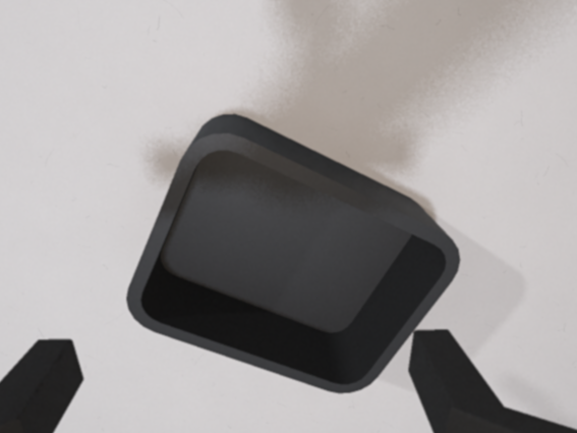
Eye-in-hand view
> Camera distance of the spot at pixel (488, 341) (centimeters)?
31.8
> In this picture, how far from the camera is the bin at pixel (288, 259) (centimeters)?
27.2
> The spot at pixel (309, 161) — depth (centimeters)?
21.2
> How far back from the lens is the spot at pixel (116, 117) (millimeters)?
231
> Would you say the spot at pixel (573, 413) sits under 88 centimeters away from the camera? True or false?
True
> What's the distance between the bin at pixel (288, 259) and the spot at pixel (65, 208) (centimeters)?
14.6
